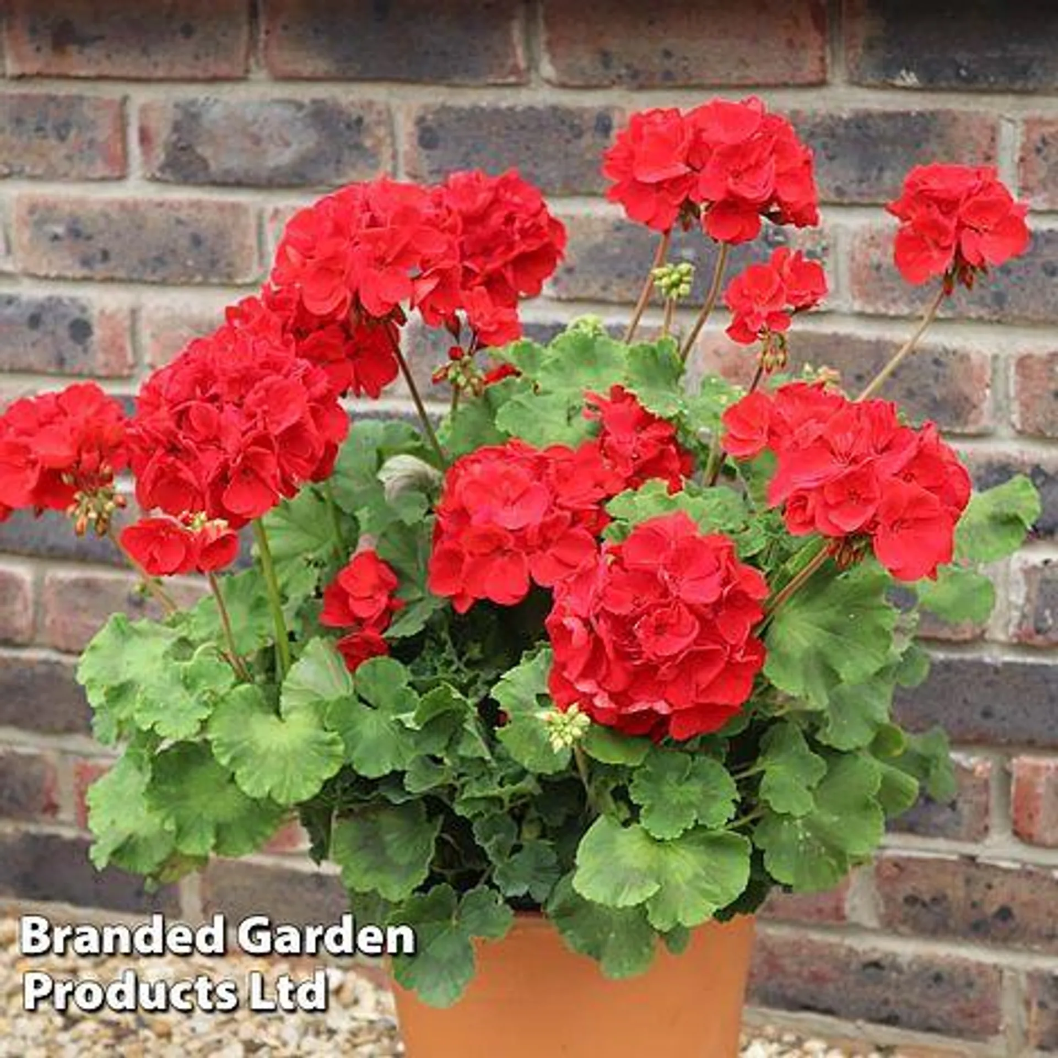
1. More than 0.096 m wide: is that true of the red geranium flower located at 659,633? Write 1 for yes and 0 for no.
1
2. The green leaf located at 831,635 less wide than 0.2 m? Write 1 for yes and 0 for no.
1
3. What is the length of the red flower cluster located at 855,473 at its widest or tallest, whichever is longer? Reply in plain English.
That's around 0.14 m.
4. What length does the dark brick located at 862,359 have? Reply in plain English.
0.22 m or so.
